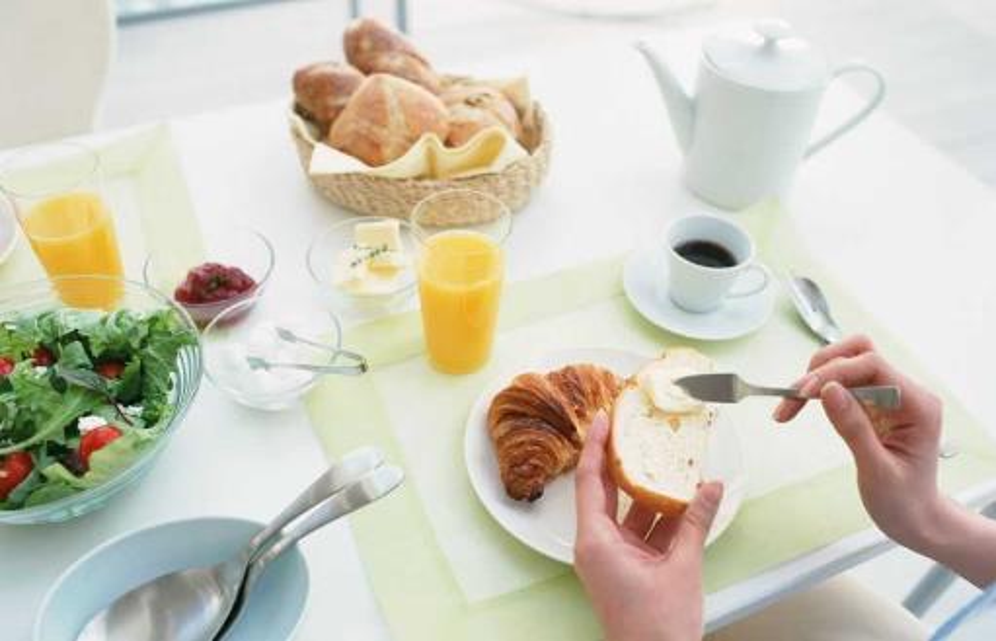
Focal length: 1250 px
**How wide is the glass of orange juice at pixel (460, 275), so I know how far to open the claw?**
Something like 68 mm.

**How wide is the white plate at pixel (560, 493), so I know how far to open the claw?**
Something like 203 mm.

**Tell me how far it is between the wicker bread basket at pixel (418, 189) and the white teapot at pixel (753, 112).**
About 315 mm apart.

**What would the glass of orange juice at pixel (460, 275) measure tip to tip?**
Looks like 149 mm.

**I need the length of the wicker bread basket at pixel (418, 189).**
About 216 mm, I think.

